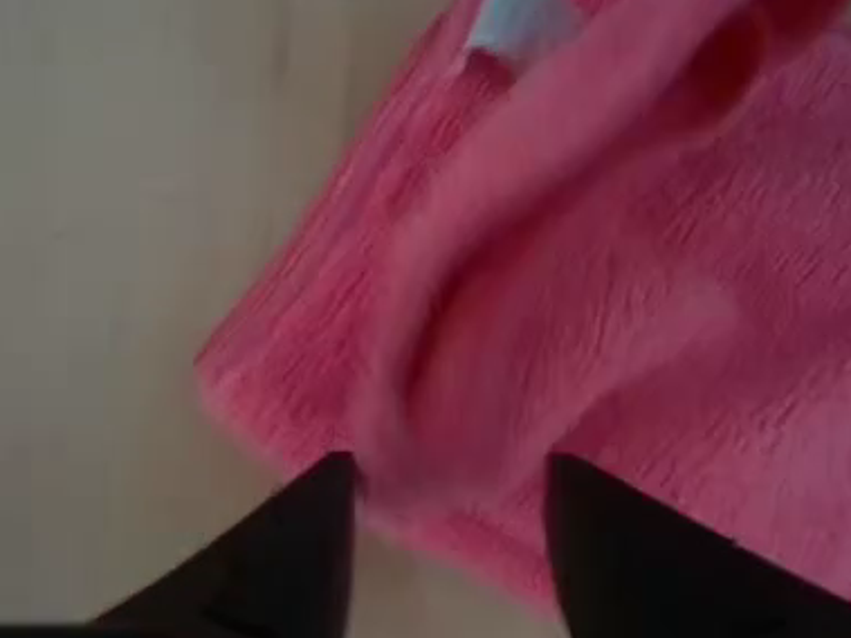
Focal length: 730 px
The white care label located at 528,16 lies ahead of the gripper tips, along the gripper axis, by 6 cm.
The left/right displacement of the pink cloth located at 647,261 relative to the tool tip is 4 cm right.
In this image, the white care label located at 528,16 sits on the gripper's right.
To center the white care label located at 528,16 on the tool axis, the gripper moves 2 cm right and 7 cm up.
